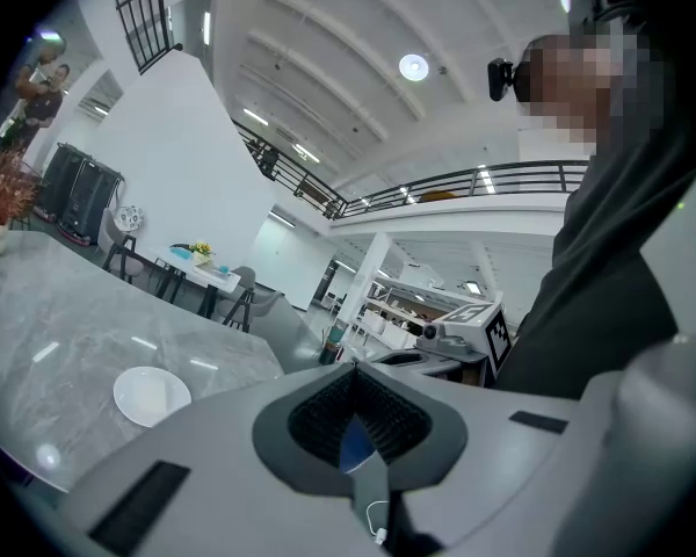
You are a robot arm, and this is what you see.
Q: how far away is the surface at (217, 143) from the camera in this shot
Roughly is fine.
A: 2.10 meters
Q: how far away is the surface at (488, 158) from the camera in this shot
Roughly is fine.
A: 3.02 meters
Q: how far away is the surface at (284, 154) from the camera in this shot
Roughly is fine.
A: 4.06 meters
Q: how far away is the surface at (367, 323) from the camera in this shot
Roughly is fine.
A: 2.41 meters
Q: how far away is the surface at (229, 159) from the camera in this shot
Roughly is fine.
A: 2.29 meters
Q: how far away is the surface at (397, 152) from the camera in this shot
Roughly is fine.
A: 4.08 meters
